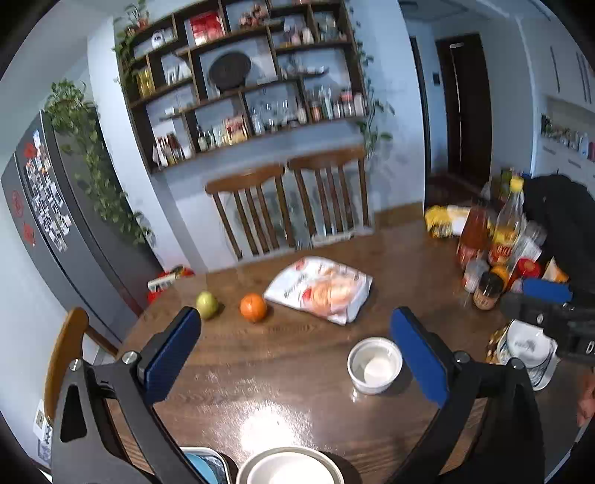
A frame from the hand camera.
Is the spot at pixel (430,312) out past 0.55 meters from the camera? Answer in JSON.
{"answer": false}
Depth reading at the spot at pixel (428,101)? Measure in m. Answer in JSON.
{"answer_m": 2.38}
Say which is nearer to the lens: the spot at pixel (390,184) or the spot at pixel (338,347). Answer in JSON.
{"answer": "spot at pixel (338,347)"}
